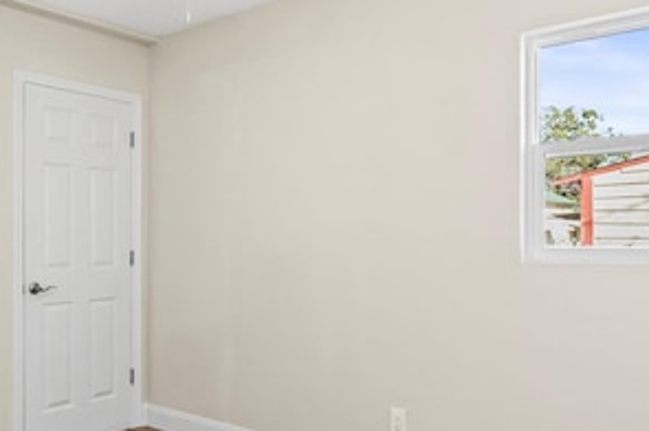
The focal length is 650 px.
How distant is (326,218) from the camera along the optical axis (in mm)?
3437

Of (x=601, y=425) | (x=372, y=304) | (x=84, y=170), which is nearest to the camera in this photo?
(x=601, y=425)

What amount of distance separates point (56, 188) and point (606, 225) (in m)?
2.93

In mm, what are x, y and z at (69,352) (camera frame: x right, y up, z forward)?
(-1551, -837, 3766)

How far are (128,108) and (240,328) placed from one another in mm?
1630

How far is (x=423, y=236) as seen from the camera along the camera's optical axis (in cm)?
308

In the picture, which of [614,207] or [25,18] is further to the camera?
[25,18]

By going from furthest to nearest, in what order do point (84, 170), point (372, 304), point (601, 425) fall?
point (84, 170), point (372, 304), point (601, 425)

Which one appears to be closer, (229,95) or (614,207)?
(614,207)

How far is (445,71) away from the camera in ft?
10.0

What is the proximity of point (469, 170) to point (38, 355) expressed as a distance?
2.60 metres

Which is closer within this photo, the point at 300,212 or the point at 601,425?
the point at 601,425

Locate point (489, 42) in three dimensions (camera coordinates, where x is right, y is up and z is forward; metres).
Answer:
(0.71, 0.75, 2.94)

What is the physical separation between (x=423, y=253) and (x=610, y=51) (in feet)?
3.72

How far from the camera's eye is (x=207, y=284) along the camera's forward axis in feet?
13.0

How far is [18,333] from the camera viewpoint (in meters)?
3.50

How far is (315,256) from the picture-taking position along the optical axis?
3.47 metres

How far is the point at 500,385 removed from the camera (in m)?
2.84

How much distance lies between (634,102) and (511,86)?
0.48 meters

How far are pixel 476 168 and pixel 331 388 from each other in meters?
1.35

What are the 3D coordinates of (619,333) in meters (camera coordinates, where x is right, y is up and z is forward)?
(1.14, -0.47, 2.59)

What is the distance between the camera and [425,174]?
3.09 meters

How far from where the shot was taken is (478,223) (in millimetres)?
2921
